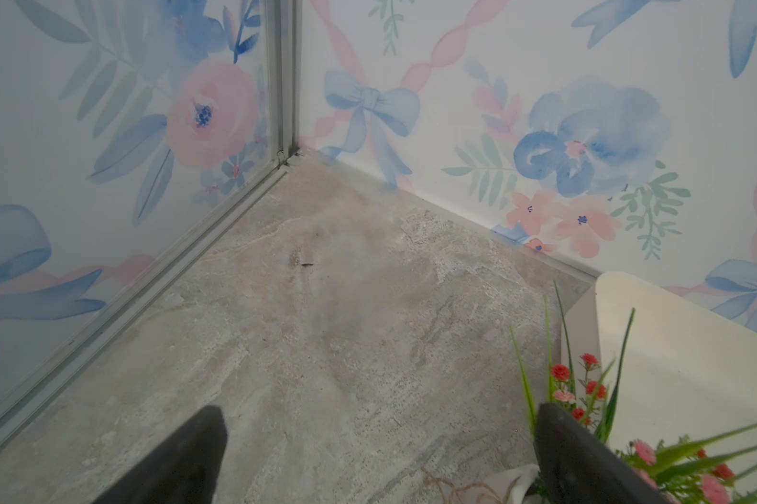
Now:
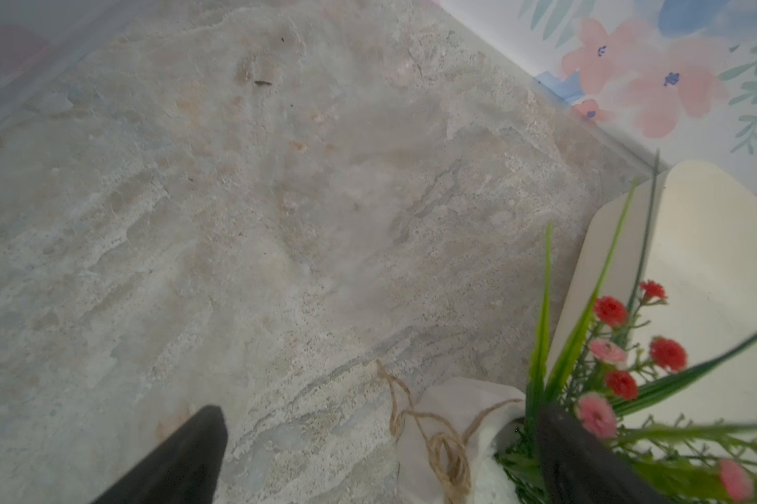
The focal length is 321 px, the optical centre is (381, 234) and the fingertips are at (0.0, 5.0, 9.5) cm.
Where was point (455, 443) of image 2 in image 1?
out of view
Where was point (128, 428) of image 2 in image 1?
out of view
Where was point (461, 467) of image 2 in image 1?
out of view
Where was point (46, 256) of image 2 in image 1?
[165, 414]
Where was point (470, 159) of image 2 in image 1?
[459, 294]
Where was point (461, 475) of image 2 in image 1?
out of view
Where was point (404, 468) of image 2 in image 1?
out of view
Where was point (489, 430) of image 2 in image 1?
[519, 489]
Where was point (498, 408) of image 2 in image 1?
[522, 476]
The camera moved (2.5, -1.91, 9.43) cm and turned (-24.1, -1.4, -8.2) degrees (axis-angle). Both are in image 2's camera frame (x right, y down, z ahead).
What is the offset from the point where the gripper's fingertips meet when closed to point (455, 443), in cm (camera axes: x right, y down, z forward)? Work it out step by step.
Match in image 1: out of view, so can't triangulate
Depth ~ 14.5 cm
Right of the camera ~ 3.4 cm
Down from the camera ~ 8.9 cm
Offset = (right, down, depth) - fingertips = (3.4, 8.9, 14.5) - (0.0, 5.0, 9.5) = (3.4, 3.9, 5.0) cm
Would closing now pinch that exact spot? no
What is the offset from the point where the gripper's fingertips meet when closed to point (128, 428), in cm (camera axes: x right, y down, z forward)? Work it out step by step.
Match in image 1: out of view, so can't triangulate
Depth ~ 17.7 cm
Right of the camera ~ -14.0 cm
Down from the camera ~ 10.0 cm
Offset = (right, down, depth) - fingertips = (-14.0, 10.0, 17.7) - (0.0, 5.0, 9.5) = (-14.0, 5.0, 8.2) cm
Would closing now pinch that exact spot? no
